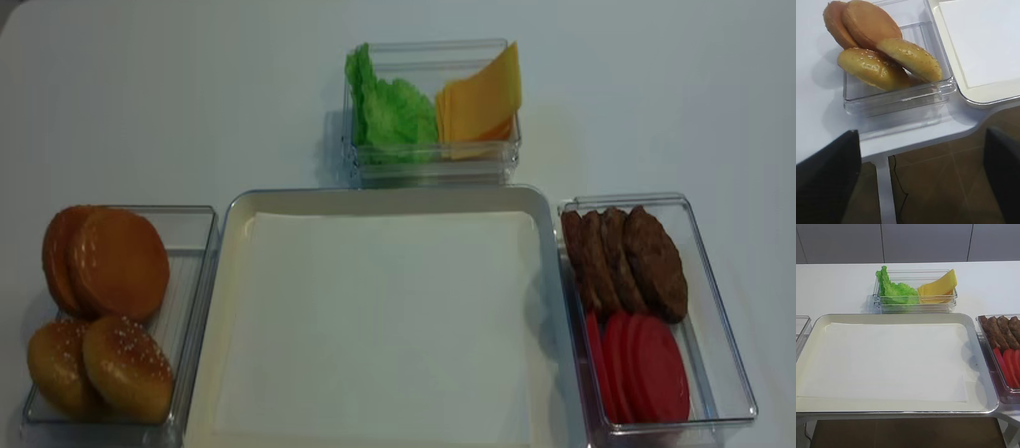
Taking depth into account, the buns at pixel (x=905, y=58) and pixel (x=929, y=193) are 95.2cm apart.
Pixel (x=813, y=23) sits 46.4cm from the camera.
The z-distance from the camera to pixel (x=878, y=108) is 28.5cm.
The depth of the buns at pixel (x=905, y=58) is 25.0cm.
